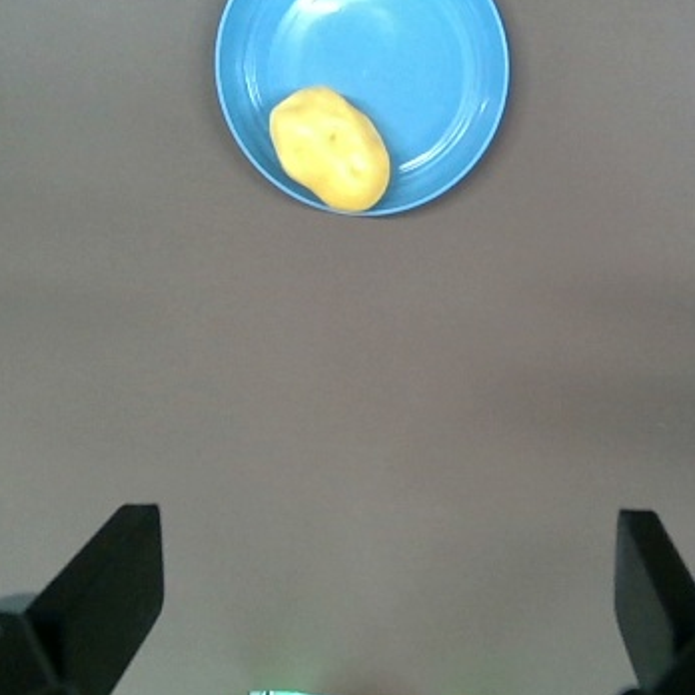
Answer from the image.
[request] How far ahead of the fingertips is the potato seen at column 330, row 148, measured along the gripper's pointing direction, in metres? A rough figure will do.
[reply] It's 0.35 m.
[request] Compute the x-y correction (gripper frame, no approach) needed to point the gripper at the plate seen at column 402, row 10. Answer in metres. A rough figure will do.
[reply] The gripper should go 0.02 m to the left and 0.18 m up.
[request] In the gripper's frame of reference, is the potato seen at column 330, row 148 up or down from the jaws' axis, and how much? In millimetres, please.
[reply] It's 82 mm up.
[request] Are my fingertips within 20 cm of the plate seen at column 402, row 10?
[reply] No
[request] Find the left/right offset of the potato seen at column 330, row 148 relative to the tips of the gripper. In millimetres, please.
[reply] Probably 62 mm to the left.
